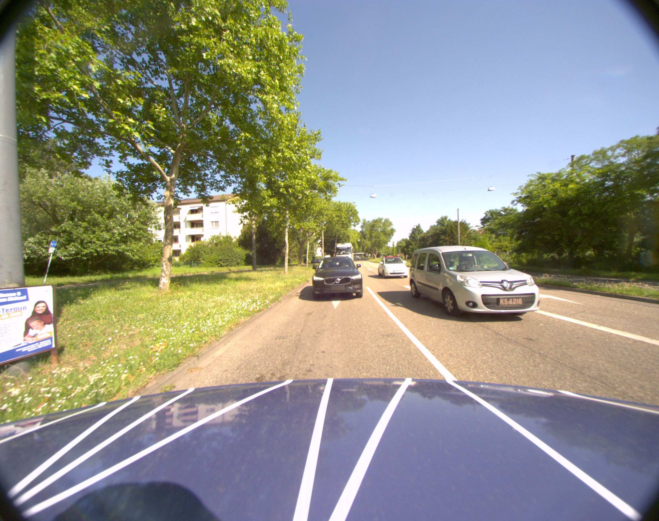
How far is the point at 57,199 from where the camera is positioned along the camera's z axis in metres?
16.8

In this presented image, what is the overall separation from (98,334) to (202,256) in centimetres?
2997

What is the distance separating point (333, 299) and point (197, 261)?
30.1m

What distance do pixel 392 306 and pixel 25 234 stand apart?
2746 centimetres

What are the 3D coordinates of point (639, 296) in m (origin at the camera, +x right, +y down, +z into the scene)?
(9.31, 1.00, 6.99)

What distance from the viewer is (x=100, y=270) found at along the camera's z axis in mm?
21180

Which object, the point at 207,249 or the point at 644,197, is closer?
the point at 644,197

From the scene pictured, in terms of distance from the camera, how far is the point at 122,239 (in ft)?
67.1

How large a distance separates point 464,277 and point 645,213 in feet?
65.6

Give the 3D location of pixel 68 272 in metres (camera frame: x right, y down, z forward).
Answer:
(-25.71, 0.95, 22.68)

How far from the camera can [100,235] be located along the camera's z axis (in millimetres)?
19628

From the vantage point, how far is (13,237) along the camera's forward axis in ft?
57.2

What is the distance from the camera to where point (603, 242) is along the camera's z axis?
58.4 ft

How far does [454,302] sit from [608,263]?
21.3 meters

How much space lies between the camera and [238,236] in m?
45.8

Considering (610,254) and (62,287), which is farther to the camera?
(610,254)

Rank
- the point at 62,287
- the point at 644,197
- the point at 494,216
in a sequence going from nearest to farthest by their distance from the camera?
the point at 62,287
the point at 644,197
the point at 494,216

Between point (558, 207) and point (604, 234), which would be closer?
point (604, 234)

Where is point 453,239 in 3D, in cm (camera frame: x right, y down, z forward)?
(2657, -511, 5012)

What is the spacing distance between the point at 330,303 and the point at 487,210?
63849mm

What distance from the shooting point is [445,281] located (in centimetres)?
594

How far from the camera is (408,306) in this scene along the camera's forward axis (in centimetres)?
764

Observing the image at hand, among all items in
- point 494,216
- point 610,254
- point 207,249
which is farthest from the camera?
point 494,216
